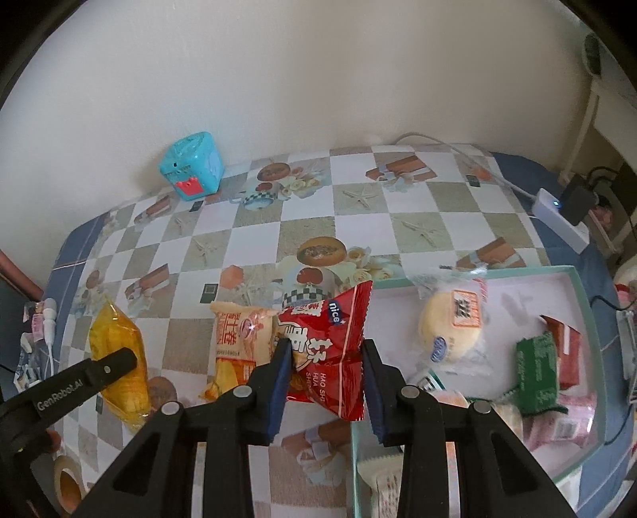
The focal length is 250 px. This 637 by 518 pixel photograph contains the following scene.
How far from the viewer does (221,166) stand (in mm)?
351

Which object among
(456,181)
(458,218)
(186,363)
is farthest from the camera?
(456,181)

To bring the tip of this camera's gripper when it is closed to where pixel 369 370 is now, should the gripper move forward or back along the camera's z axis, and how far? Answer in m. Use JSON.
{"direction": "back", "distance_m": 0.034}

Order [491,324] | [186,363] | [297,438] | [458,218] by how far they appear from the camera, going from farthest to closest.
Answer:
[458,218] > [186,363] > [491,324] > [297,438]

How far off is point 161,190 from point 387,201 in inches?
16.47

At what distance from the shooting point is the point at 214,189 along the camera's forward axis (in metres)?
0.339

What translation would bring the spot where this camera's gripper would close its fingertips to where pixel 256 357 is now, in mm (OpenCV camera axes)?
(-55, 26, 60)

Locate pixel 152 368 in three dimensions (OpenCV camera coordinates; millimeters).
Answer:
(-193, 99, 217)

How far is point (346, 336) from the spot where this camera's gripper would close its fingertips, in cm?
2.0

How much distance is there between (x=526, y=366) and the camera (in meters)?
0.152

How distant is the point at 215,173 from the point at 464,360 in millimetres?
399

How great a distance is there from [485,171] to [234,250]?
0.393 meters

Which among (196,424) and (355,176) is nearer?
(196,424)

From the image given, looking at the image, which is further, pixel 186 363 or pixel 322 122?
pixel 322 122

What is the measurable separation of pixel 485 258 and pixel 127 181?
630 mm

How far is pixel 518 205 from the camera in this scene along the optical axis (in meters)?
0.264

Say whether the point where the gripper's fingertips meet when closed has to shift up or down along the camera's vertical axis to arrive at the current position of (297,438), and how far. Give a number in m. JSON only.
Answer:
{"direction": "down", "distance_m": 0.096}

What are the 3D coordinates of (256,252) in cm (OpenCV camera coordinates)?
(-7.5, -3.3, 27.3)

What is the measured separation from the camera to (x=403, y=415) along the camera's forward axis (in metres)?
0.069

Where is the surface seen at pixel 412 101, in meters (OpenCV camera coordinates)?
(0.137, -0.275, 0.283)

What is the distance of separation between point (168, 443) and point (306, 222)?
26.4 centimetres

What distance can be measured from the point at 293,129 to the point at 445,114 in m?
0.251

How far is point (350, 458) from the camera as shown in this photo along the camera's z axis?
0.162 meters

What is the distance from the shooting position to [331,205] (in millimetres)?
295

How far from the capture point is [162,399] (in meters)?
0.198

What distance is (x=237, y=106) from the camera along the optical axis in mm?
282

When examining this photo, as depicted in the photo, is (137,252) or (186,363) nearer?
(186,363)
